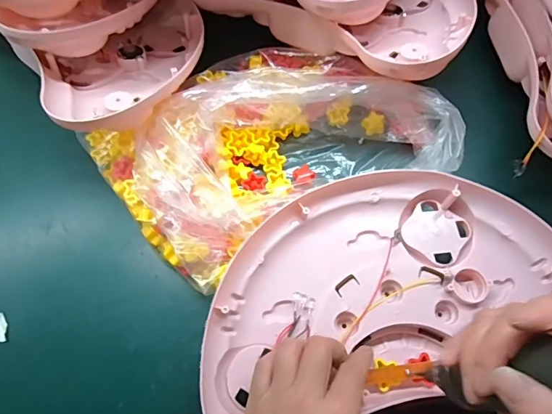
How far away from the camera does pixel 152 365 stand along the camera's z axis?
0.401 metres

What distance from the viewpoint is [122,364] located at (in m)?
0.402

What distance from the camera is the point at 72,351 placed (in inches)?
16.12

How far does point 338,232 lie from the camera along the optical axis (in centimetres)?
40.8

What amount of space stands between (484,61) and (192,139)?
14.34 inches

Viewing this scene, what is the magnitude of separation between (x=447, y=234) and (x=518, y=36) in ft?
0.793

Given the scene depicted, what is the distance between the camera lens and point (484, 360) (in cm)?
23.9

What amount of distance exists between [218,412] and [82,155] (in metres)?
0.308

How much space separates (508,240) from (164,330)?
336 millimetres

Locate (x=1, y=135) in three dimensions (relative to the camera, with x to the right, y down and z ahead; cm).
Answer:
(-31.5, -8.2, 48.8)

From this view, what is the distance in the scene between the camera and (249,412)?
1.022 ft

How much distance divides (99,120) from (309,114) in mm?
220

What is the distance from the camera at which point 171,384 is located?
1.295 ft

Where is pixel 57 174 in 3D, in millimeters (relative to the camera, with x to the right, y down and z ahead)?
(-241, -36, 468)

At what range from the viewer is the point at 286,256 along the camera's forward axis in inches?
15.49

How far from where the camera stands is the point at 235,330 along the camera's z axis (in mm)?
371

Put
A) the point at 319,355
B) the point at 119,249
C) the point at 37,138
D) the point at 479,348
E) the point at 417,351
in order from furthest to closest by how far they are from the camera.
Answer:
the point at 37,138 > the point at 119,249 > the point at 417,351 > the point at 319,355 > the point at 479,348

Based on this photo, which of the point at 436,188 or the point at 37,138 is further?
the point at 37,138

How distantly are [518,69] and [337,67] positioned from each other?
20.1cm

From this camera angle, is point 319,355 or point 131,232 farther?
point 131,232

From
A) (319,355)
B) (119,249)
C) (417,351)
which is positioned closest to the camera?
(319,355)

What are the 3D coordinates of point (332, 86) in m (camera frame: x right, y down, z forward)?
(0.057, -0.122, 0.432)
